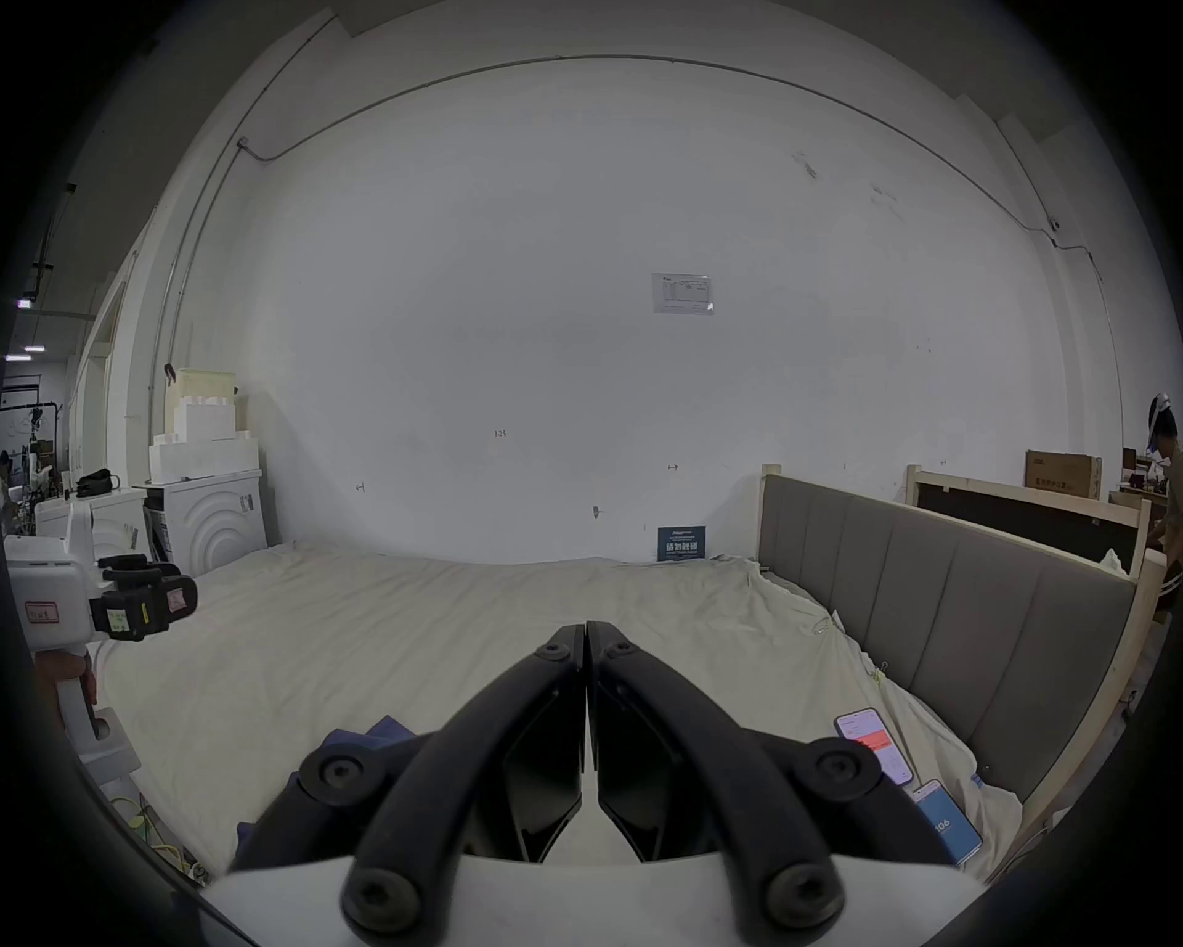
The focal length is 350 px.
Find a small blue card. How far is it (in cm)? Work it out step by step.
Position in the image: (675, 541)
Edges: (657, 544), (705, 542)
Size in pixels = √((705 − 657)² + (544 − 542)²) = 48 px
True size ≈ 17.8 cm
Depth = focal length × true size / size in pixels = 350 × 17.8 / 48 = 129.8 cm
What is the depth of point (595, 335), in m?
1.17
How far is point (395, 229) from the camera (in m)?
1.14
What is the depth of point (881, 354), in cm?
112.2
